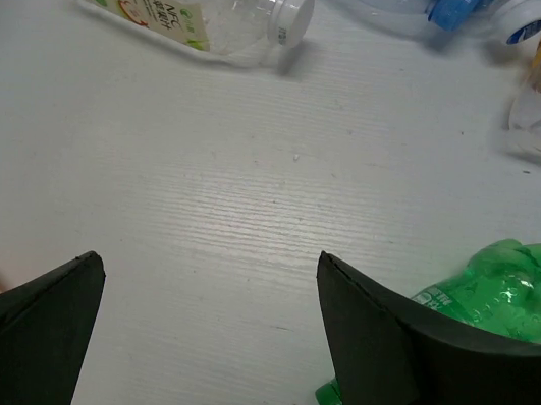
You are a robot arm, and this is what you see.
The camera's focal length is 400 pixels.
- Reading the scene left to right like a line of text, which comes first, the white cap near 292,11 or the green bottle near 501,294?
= the white cap
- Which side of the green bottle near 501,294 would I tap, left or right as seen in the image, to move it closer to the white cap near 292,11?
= right
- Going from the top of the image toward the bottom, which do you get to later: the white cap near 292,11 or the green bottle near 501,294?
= the green bottle
